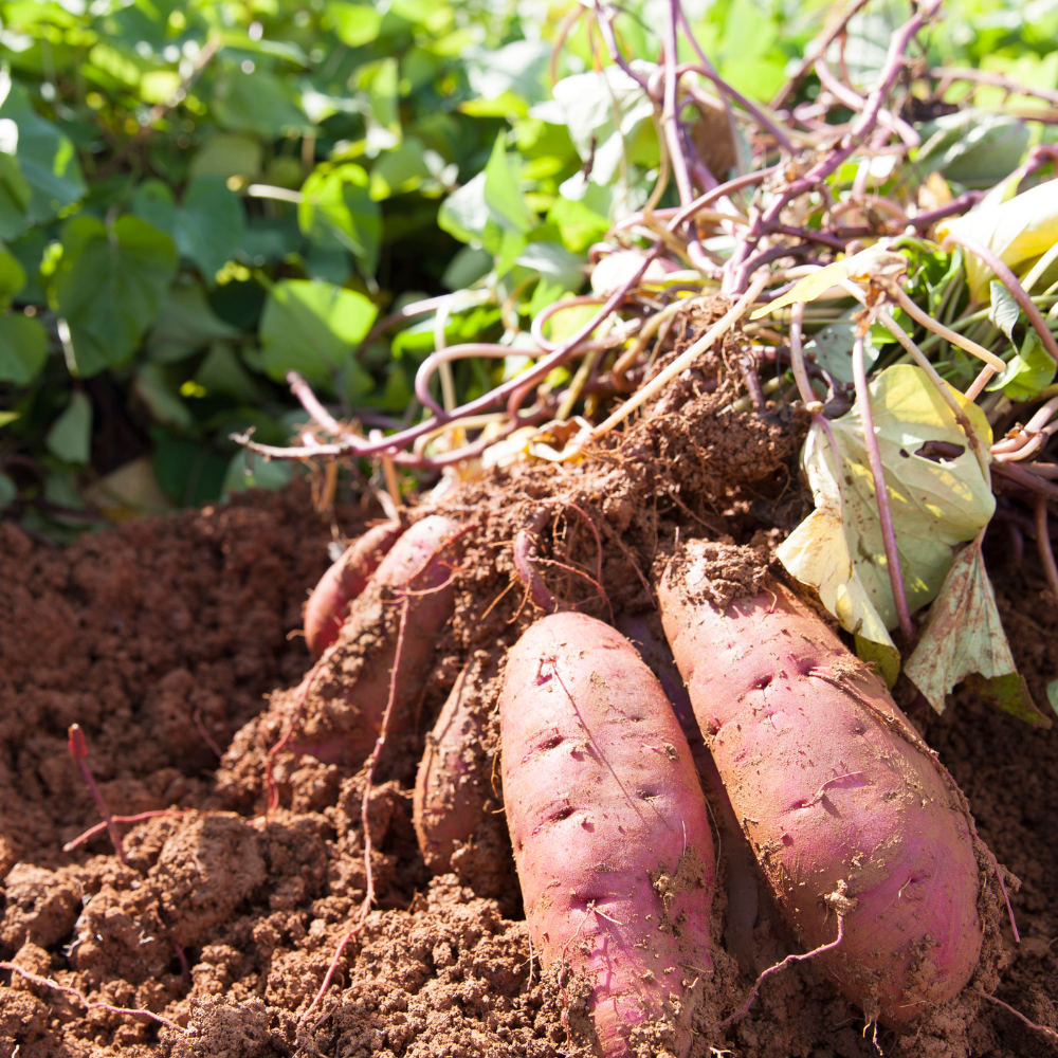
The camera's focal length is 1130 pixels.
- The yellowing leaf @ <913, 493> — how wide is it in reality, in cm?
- ~8.7 cm
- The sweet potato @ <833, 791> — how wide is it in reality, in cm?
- ~6.1 cm
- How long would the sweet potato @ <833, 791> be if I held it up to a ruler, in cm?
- ~16.3 cm
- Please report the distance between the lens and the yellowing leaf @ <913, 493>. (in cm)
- ~39.0 cm
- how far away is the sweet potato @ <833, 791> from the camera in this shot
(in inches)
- ~13.8 in
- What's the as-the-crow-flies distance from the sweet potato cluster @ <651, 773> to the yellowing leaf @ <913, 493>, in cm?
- ~13.2 cm
